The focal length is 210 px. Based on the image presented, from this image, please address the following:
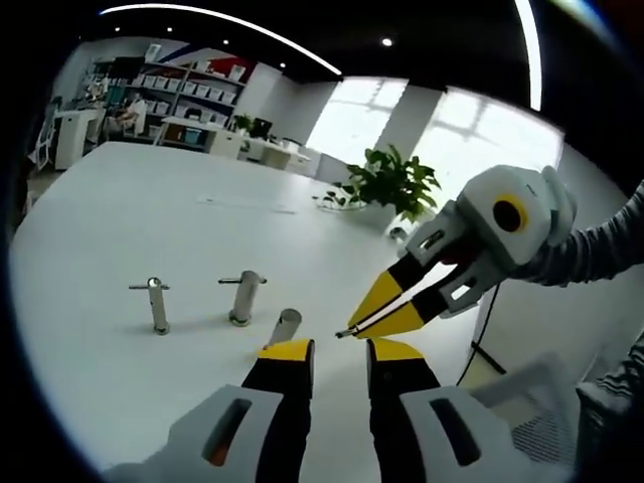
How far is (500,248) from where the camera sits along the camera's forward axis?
0.401 feet

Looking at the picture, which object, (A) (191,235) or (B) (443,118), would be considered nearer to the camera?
(A) (191,235)

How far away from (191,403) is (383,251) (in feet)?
2.144

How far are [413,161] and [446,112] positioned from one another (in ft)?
7.848

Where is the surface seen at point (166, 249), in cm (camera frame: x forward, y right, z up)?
(23.8, -24.7, -0.3)

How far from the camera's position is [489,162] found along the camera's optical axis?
6.293 feet

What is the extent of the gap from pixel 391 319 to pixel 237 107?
5545 mm

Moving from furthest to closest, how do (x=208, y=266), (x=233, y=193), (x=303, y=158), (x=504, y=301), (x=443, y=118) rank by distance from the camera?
(x=303, y=158) → (x=443, y=118) → (x=504, y=301) → (x=233, y=193) → (x=208, y=266)

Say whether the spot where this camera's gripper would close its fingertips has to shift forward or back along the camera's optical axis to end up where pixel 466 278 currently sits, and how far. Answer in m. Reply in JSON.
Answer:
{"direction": "forward", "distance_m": 0.025}

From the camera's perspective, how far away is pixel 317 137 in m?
4.091

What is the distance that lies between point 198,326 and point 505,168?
294 mm

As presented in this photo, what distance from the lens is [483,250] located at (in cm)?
14.3

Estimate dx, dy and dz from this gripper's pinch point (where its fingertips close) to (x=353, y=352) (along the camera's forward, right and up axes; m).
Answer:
(0.136, 0.019, -0.079)

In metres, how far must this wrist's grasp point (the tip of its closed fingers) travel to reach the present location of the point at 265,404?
0.070

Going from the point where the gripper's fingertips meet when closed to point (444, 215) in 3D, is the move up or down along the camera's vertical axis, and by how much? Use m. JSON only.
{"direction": "up", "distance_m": 0.084}

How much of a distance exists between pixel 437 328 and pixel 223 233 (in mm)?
464

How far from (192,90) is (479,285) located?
5.342m

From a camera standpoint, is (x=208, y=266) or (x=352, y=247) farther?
(x=352, y=247)

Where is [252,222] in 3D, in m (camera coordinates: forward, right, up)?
(0.437, -0.183, 0.052)

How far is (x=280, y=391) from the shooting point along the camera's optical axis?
0.061 m

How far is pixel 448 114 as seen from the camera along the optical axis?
2.230 meters

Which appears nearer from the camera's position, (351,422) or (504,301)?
(351,422)

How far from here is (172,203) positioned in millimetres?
340

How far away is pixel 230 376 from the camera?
0.151m

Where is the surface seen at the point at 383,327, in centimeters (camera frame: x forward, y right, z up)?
(13.9, 3.3, -5.7)

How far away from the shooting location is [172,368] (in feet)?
0.402

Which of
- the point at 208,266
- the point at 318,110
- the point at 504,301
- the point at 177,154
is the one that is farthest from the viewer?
the point at 318,110
